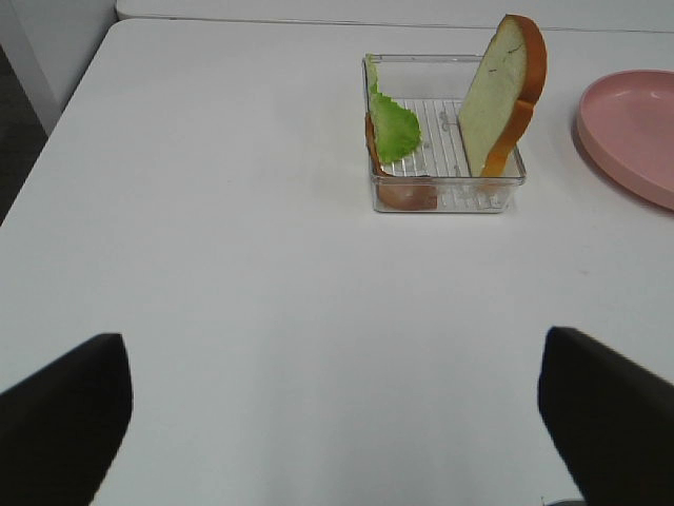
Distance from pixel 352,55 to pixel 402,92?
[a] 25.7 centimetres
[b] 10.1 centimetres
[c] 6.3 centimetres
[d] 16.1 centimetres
b
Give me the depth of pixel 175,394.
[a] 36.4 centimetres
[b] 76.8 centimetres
a
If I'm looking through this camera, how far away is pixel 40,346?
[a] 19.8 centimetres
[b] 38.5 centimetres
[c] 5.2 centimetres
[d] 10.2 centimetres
b
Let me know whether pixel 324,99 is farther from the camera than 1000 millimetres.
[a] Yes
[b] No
b
